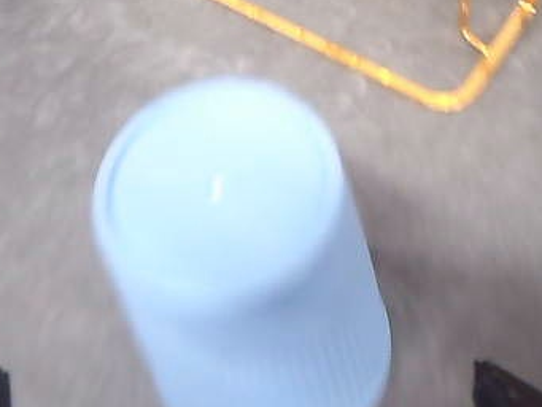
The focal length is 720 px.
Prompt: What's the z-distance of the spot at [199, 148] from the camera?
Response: About 16.1cm

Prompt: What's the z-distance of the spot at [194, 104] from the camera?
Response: About 16.6cm

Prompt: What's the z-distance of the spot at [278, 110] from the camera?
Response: About 16.4cm

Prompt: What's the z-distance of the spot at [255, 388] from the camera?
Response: About 18.0cm

